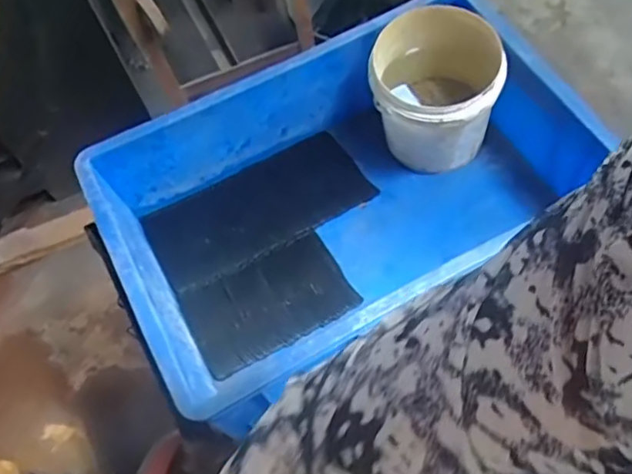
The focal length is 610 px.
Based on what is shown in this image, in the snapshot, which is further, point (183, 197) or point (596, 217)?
point (183, 197)

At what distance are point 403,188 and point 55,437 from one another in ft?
3.333

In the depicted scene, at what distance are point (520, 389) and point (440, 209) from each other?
659 mm

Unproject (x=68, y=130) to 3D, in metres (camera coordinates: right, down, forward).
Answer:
(-0.498, -0.214, 1.297)

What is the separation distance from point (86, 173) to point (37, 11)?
60.2 cm

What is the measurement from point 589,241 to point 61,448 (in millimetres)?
1429

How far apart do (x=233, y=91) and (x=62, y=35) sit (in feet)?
2.086

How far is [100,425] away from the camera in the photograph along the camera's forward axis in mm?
1394

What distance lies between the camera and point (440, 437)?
0.205 metres

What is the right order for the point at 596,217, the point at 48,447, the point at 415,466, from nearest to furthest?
the point at 596,217 < the point at 415,466 < the point at 48,447

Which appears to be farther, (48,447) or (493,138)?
(48,447)

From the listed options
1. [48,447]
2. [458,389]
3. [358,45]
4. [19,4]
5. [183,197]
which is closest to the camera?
[458,389]

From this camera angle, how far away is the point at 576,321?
0.170m

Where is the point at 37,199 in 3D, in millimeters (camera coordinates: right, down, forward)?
(-727, -97, 1685)

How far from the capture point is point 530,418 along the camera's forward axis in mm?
181

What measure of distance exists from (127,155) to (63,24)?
610 mm

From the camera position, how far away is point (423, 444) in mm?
211

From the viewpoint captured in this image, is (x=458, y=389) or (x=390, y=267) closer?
(x=458, y=389)

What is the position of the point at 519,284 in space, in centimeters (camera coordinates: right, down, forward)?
(6.6, 1.5, 19.1)

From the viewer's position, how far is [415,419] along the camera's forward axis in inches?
8.37

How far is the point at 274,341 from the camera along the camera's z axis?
0.728 m

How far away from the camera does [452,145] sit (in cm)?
75.3

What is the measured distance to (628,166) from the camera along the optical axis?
16.8 cm
